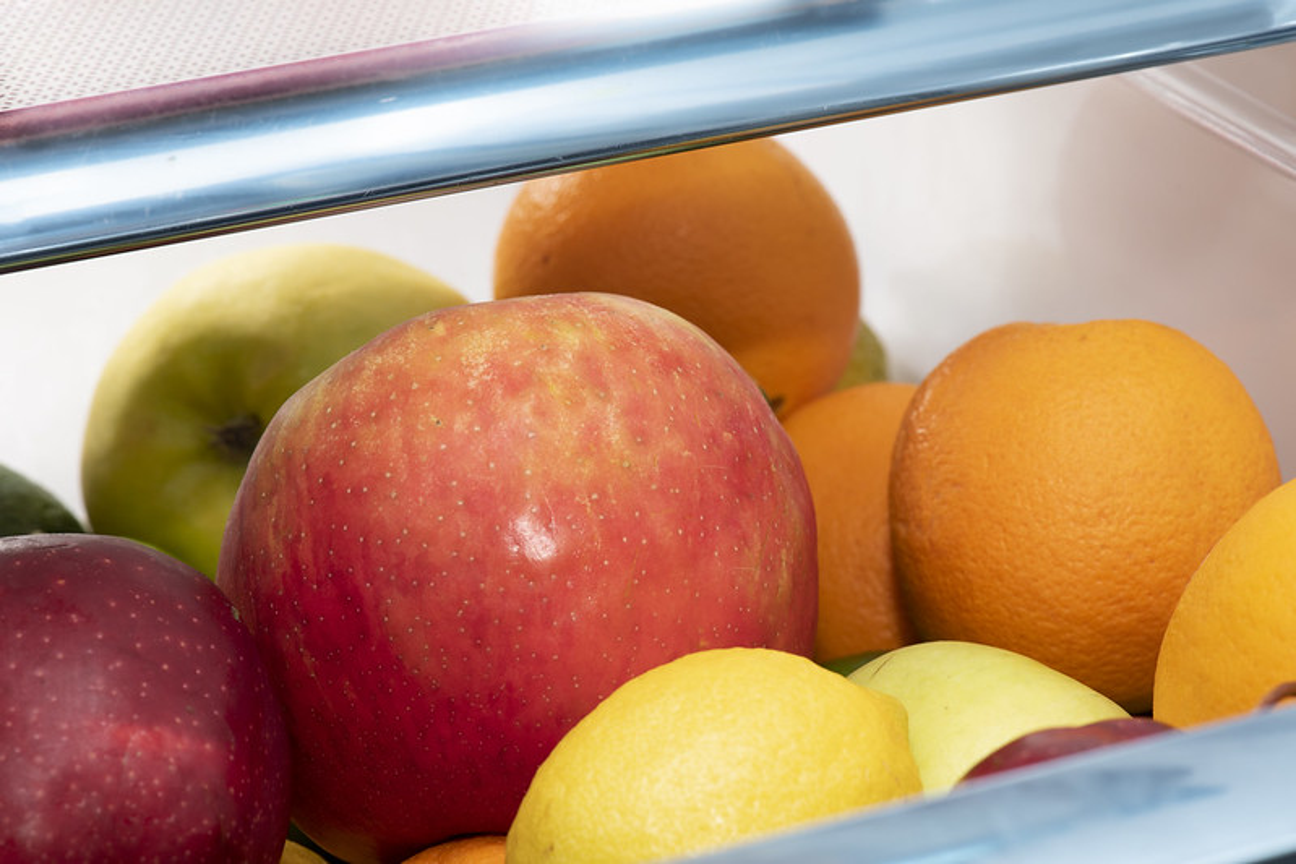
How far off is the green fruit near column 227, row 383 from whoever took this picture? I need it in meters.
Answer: Depth: 0.473 meters.
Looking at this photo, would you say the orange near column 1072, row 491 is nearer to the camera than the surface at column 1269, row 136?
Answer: Yep.
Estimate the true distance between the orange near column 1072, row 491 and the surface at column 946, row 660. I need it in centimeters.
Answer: Looks like 4.2 centimeters.
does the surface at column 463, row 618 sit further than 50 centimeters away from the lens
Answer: Nope.
